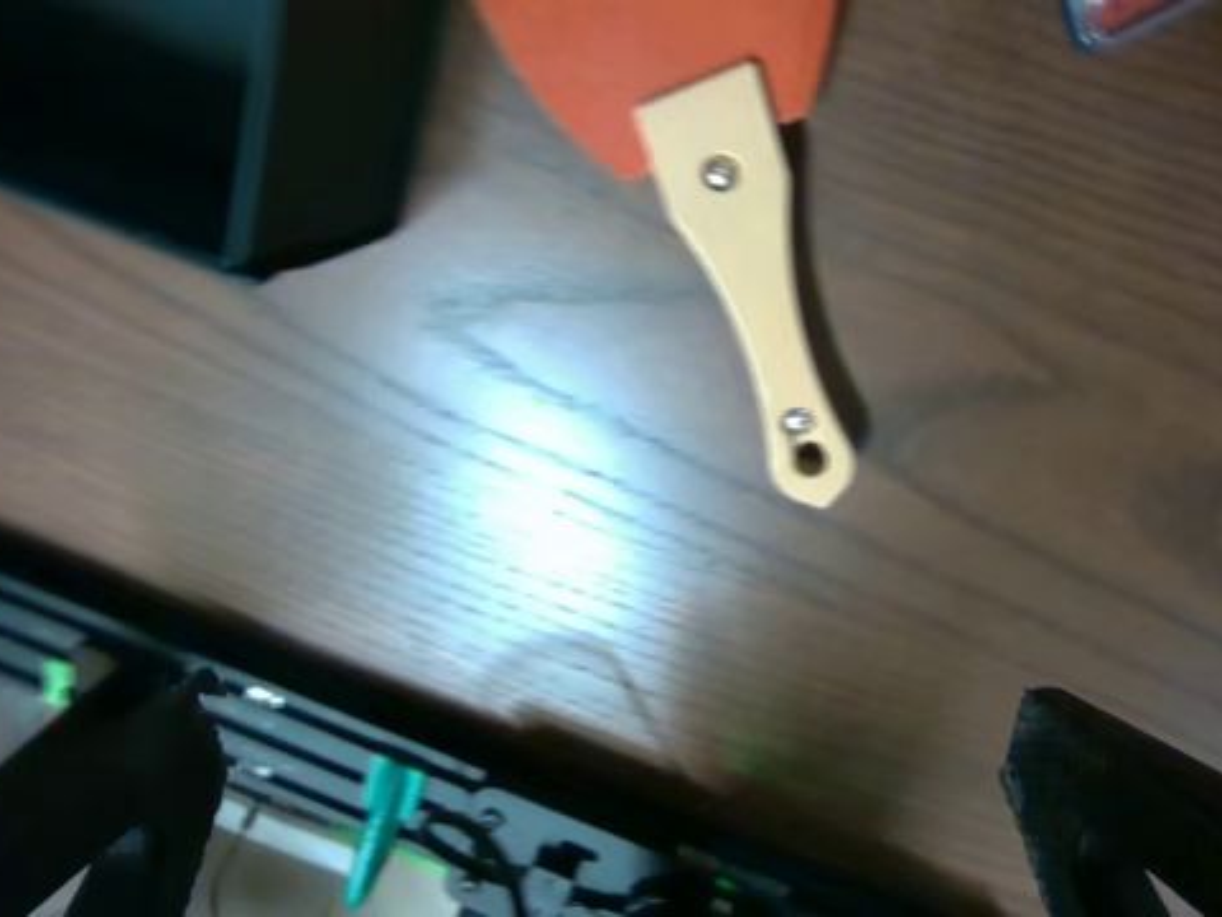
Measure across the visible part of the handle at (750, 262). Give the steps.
Real size ≈ 12.7 cm
Edges: (694, 84), (827, 502)
Apparent size = √((827 - 694)² + (502 - 84)²) = 439 px
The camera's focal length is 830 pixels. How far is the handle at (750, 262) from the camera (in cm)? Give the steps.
Depth = focal length · real size / apparent size = 830 · 12.7 / 439 = 24.0 cm
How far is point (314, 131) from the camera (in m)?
0.199
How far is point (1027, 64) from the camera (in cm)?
21.4
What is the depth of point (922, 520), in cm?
26.8
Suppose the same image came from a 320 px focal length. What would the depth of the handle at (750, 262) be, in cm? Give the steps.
Depth = focal length · real size / apparent size = 320 · 12.7 / 439 = 9.3 cm
